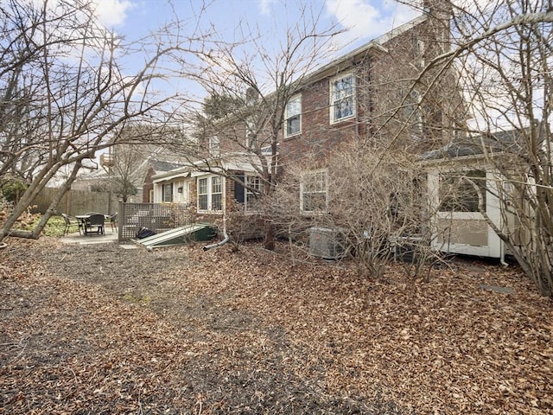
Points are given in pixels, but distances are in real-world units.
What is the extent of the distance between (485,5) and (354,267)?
4942mm

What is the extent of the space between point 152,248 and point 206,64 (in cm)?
632

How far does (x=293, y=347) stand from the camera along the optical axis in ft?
11.5

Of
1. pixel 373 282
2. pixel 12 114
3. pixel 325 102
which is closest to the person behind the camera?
pixel 12 114

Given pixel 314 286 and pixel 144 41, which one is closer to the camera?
pixel 144 41

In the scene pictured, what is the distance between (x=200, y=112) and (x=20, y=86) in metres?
1.74

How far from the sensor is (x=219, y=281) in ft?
20.0

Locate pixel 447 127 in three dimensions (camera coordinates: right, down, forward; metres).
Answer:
(2.84, -1.33, 4.80)

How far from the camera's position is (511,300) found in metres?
4.64

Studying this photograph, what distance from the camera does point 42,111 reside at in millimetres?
2910

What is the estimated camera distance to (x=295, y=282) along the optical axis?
19.3ft

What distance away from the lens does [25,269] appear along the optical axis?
6.21 metres

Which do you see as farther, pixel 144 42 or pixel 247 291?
pixel 247 291

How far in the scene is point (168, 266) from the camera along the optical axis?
718 centimetres

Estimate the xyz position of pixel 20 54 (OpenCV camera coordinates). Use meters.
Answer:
(-2.01, -1.20, 2.27)

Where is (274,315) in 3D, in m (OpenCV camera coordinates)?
(-0.03, 1.67, 4.49)

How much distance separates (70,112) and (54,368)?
2.53 metres

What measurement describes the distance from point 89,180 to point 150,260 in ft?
74.0

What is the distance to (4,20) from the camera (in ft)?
7.64

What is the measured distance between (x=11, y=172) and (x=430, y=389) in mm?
4790

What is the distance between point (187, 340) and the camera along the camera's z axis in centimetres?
358

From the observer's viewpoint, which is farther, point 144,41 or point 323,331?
point 323,331

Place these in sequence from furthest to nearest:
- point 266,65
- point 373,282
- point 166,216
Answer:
point 166,216, point 266,65, point 373,282
